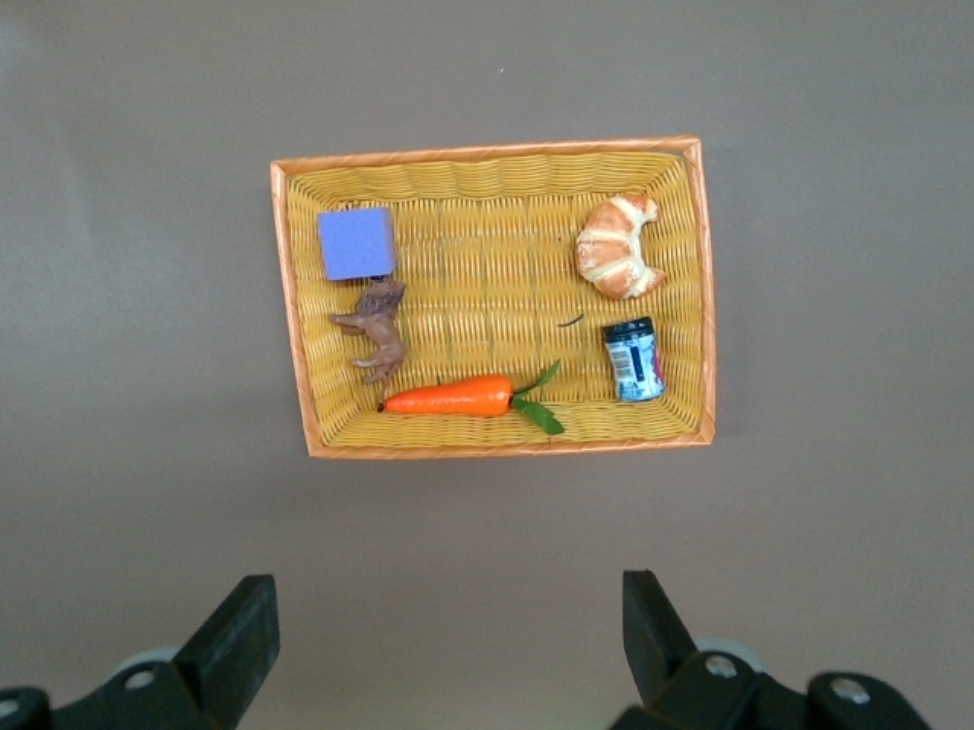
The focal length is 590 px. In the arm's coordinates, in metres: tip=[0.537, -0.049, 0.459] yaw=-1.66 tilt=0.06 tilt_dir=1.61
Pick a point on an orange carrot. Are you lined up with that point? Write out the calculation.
Orange carrot: pixel (484, 394)
Going straight down, the gripper lands at: (501, 372)
Offset right in the image: about -0.015 m
Offset up in the image: about -0.018 m
Image right, in the arm's axes = (cos(yaw), sin(yaw)) = (cos(-1.66), sin(-1.66)) = (-0.089, -0.996)
Image up, in the arm's axes = (-sin(yaw), cos(yaw)) = (0.996, -0.089)
Move = offset right * image right + offset up * image up = -0.015 * (-0.089, -0.996) + (-0.018) * (0.996, -0.089) = (-0.017, 0.017) m
New position = tip + move = (0.537, -0.049) + (-0.017, 0.017) = (0.520, -0.032) m
Length of the move = sqrt((-0.017)^2 + 0.017^2) = 0.024 m
Lined up (within 0.02 m)? 0.024 >= 0.02, so no
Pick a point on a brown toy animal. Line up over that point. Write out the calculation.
Brown toy animal: pixel (373, 320)
Going straight down, the gripper lands at: (501, 372)
Offset right in the image: about -0.123 m
Offset up in the image: about 0.055 m
Image right, in the arm's axes = (cos(yaw), sin(yaw)) = (cos(-1.66), sin(-1.66)) = (-0.089, -0.996)
Image up, in the arm's axes = (-sin(yaw), cos(yaw)) = (0.996, -0.089)
Move = offset right * image right + offset up * image up = -0.123 * (-0.089, -0.996) + 0.055 * (0.996, -0.089) = (0.066, 0.118) m
New position = tip + move = (0.537, -0.049) + (0.066, 0.118) = (0.603, 0.069) m
Length of the move = sqrt(0.066^2 + 0.118^2) = 0.135 m
Lined up before the move (within 0.02 m)? 0.135 >= 0.02, so no
